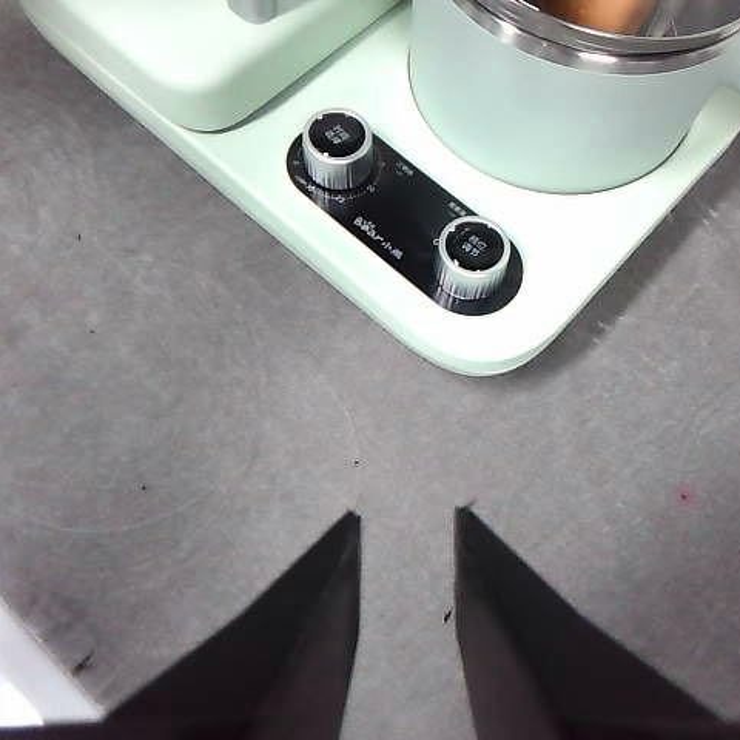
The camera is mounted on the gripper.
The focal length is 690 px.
Question: How far vertically does the pot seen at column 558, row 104 sit from the gripper's forward line, in the gripper's own frame? No need to be exact.
Answer: Approximately 3 in up.

Question: Would you say the pot is left or right of the gripper?
Answer: Right!

